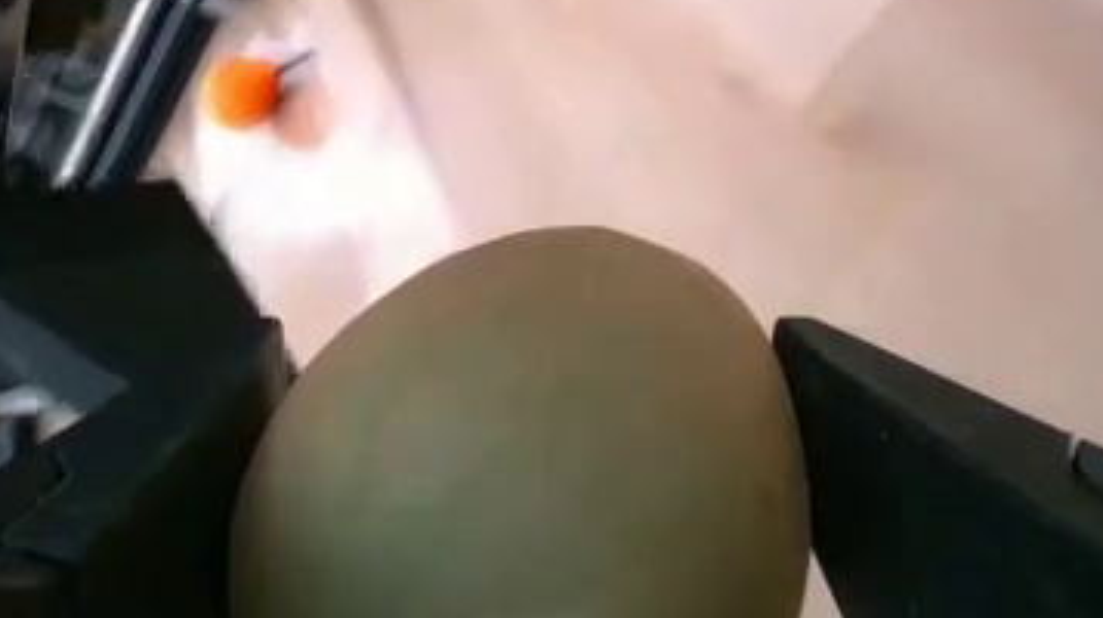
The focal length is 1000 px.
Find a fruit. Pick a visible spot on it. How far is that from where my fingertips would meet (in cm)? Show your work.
Where the fingertips would meet: at (533, 373), depth ≈ 11.0 cm
Fruit: at (526, 514), depth ≈ 7.3 cm
Forward = object depth - fingertip depth = 7.3 - 11.0 = -3.7 cm
Right of the fingertips ≈ -0.4 cm
Down from the fingertips ≈ 0.4 cm
Straight-line distance = √(forward² + right² + down²) = √((-3.7)² + (-0.4)² + 0.4²) = 3.7 cm
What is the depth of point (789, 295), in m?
0.190
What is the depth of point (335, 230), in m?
0.357
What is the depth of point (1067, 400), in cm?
14.5
